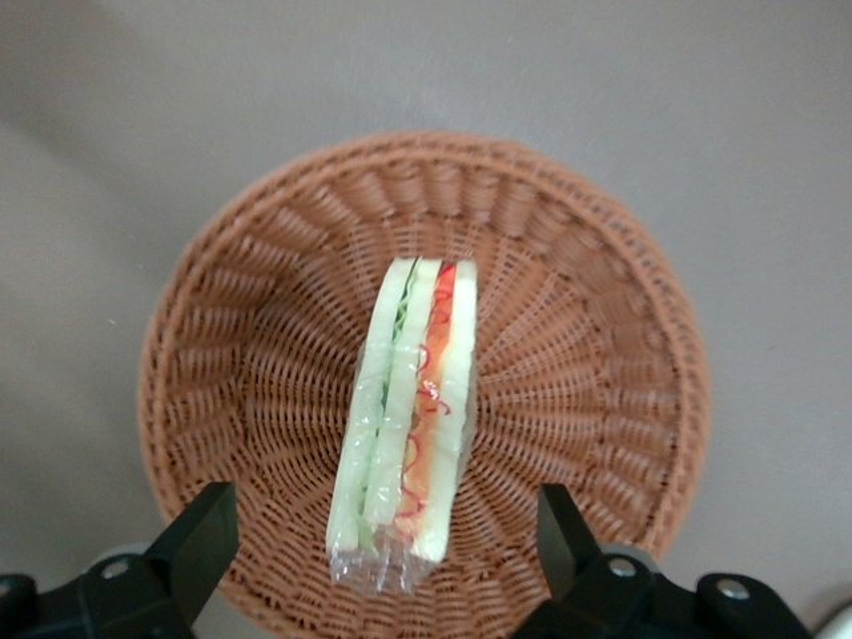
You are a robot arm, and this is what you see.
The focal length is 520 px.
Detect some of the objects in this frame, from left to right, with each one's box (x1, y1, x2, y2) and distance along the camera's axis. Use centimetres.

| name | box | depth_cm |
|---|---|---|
| brown wicker basket | [138, 132, 708, 638] | 30.4 |
| wrapped sandwich | [326, 258, 477, 590] | 21.2 |

